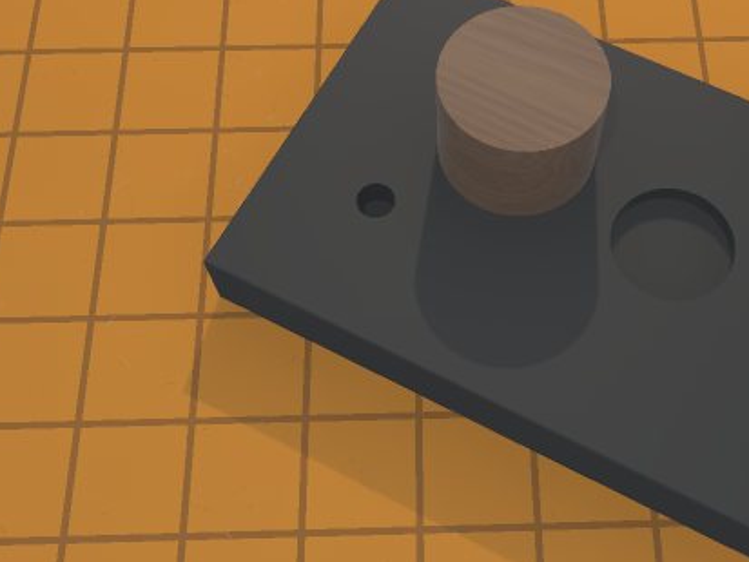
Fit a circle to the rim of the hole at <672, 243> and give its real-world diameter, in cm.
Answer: Around 3.9 cm
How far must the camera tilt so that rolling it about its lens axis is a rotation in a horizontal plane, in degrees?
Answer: Around 24 degrees
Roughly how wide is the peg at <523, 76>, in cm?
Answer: Around 5.2 cm
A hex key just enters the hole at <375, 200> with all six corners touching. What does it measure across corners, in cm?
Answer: Around 1.3 cm
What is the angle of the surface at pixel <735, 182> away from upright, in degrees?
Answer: Around 90 degrees
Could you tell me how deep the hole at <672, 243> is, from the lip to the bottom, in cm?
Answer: Around 0.7 cm
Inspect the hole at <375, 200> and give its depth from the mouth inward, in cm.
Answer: Around 1.2 cm
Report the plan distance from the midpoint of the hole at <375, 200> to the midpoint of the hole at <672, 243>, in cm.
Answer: Around 9.5 cm
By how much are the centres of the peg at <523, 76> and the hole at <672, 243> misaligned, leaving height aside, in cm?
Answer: Around 6.0 cm
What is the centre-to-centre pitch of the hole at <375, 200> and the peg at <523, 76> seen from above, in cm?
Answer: Around 5.0 cm
